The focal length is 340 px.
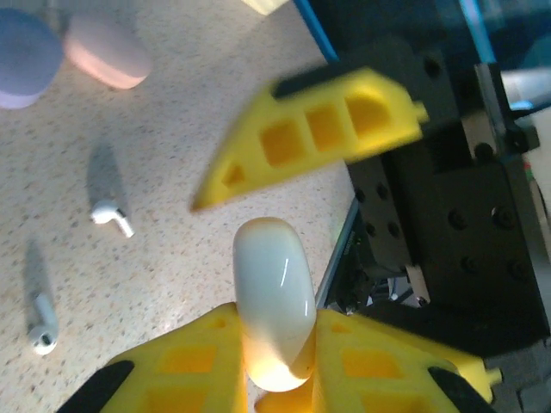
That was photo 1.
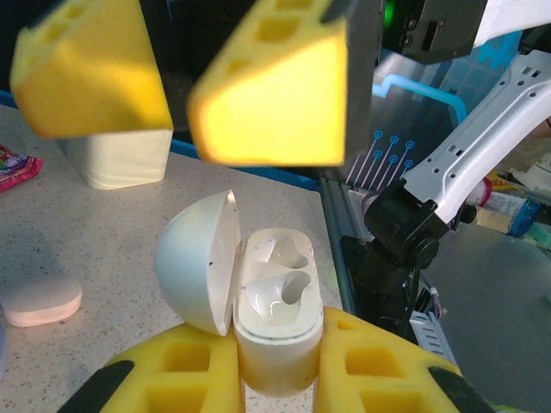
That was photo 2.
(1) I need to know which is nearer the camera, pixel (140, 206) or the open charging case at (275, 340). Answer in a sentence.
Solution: The open charging case at (275, 340) is closer.
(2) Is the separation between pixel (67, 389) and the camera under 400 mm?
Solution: yes
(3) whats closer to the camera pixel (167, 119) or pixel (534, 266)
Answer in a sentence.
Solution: Pixel (167, 119) is closer to the camera.
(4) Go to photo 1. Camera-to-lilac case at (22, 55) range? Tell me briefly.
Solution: Around 193 mm.
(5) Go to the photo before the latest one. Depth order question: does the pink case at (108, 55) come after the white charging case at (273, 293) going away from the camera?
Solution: yes
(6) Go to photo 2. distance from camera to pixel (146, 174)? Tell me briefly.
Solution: 505 mm or so.
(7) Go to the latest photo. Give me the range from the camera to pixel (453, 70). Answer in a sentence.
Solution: It's about 624 mm away.
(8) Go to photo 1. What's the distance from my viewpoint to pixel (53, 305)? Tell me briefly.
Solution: Estimated at 197 mm.
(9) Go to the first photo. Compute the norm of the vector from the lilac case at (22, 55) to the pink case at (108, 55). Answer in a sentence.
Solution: I'd say 54 mm.
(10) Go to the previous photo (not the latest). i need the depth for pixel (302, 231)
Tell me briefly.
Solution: Maybe 397 mm.
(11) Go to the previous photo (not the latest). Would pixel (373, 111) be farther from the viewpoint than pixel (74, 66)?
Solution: no
